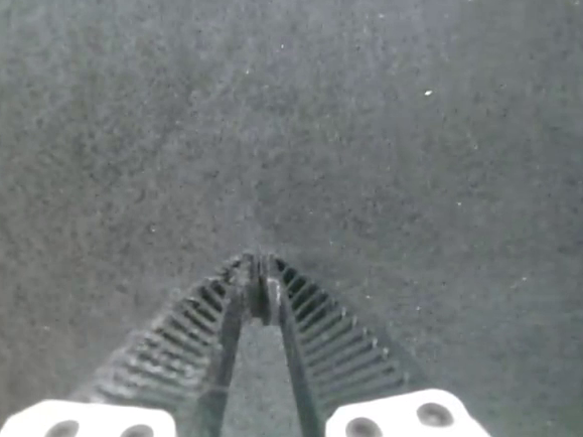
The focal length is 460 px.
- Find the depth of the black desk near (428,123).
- roughly 12.3 cm
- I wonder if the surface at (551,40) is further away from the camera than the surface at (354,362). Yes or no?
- yes
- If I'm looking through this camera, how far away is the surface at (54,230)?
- roughly 13.7 cm
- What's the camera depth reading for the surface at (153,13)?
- roughly 12.2 cm
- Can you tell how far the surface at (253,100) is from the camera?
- roughly 12.5 cm
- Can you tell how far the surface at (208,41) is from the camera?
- roughly 12.3 cm
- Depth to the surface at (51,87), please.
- roughly 12.8 cm
